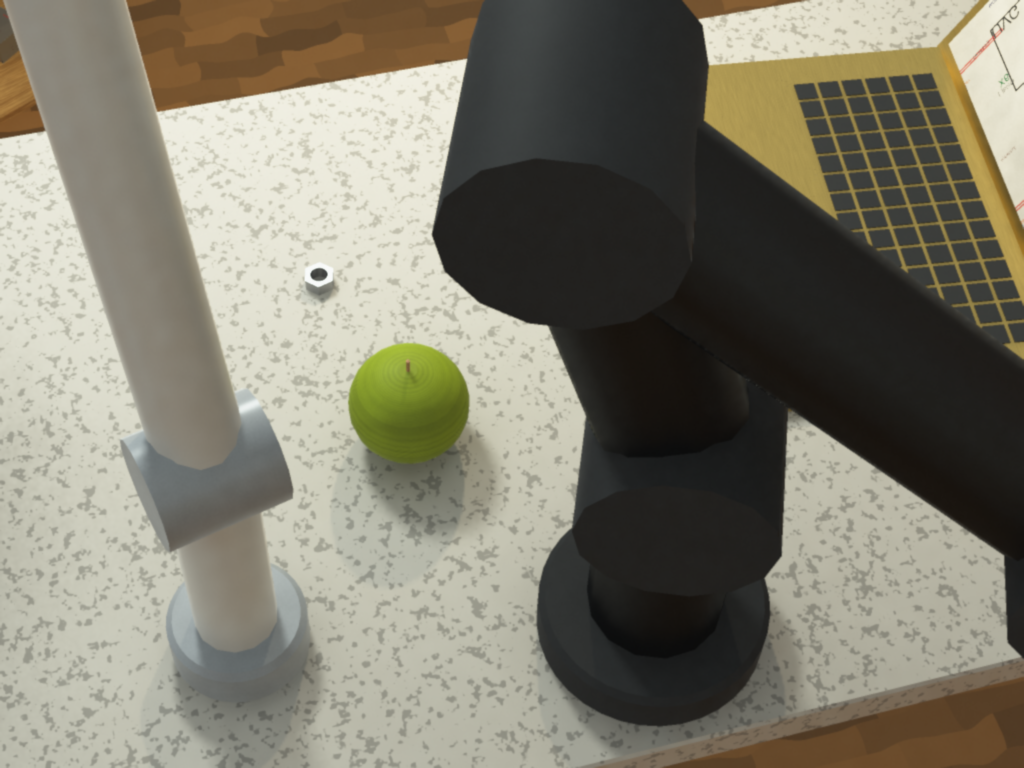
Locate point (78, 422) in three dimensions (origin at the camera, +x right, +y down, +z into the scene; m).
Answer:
(-0.290, 0.026, 1.185)

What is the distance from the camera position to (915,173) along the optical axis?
4.337ft

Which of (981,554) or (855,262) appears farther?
(981,554)

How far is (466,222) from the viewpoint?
731mm

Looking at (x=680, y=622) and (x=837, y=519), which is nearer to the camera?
(x=680, y=622)

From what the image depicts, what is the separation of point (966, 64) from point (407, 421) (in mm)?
557

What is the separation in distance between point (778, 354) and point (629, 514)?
148mm

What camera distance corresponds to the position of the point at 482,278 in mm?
759

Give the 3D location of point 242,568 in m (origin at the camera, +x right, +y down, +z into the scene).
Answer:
(-0.149, 0.102, 0.979)

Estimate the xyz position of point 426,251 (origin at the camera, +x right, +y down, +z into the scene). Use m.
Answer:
(-0.062, -0.096, 1.280)

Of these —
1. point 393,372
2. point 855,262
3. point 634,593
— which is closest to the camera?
point 855,262

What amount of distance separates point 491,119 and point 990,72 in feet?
2.422

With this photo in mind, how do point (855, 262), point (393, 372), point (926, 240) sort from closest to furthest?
point (855, 262) → point (393, 372) → point (926, 240)

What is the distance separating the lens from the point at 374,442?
113.5 centimetres

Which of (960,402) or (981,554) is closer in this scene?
(960,402)

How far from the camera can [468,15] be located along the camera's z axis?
100.26 inches

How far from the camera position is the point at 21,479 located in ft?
3.796

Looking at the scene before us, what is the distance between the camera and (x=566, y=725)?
42.04 inches

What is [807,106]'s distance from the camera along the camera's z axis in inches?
53.51

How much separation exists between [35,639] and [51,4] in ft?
1.590

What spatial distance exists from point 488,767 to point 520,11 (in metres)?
0.487

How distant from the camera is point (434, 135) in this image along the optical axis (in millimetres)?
1347

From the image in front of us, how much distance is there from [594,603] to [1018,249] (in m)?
0.452
